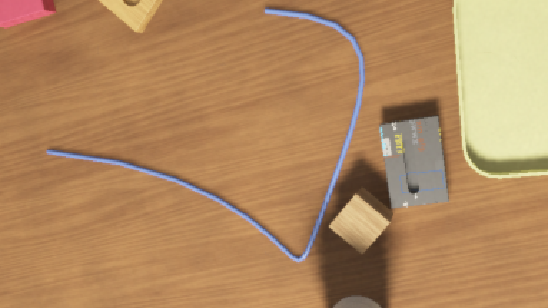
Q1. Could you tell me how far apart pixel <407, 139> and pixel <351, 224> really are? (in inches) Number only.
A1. 3.2

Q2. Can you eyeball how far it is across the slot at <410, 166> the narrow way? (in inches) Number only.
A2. 0.4

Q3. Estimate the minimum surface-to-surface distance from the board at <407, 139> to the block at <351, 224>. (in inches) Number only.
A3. 0.2

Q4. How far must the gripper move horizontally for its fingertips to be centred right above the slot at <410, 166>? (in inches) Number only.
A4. 0.4

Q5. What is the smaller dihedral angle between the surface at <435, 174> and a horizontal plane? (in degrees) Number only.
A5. 0

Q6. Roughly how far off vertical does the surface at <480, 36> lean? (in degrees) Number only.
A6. 90

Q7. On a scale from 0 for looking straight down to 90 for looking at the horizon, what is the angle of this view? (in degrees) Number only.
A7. 18

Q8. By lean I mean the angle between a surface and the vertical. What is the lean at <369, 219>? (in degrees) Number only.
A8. 89

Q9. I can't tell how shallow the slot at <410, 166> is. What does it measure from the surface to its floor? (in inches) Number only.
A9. 0.3

